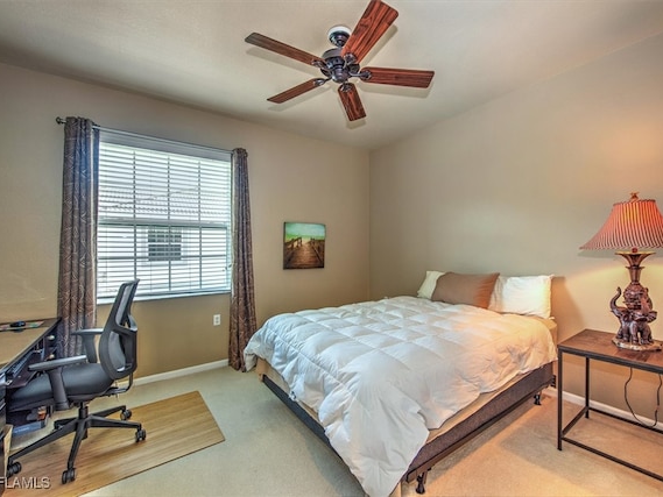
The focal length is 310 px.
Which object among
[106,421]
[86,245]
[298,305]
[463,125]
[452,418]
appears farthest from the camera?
[298,305]

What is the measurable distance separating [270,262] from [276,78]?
2096 millimetres

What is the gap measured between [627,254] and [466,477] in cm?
182

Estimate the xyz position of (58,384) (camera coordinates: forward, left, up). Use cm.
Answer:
(188, 162, -81)

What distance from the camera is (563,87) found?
266 cm

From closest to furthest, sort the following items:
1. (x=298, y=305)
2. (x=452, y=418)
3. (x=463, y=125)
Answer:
(x=452, y=418) < (x=463, y=125) < (x=298, y=305)

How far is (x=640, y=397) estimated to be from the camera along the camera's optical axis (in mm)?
2264

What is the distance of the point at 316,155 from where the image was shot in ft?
14.1

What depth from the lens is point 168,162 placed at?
131 inches

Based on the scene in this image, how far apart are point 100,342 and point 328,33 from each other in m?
2.55

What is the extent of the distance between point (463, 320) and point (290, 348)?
1403 mm

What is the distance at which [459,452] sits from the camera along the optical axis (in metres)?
1.99

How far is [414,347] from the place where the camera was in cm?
189

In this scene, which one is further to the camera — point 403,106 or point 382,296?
point 382,296

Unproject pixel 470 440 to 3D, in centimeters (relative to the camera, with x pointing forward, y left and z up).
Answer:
(194, -90, -124)

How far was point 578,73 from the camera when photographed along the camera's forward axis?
2.57m

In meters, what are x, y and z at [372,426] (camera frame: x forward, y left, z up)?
(1.48, -0.20, -0.86)

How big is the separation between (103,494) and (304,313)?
1.64 meters

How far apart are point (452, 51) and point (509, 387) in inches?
101

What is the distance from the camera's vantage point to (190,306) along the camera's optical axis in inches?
135

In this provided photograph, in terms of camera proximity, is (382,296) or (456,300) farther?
(382,296)

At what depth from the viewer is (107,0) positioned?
6.35 feet

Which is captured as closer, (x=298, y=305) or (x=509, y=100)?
(x=509, y=100)
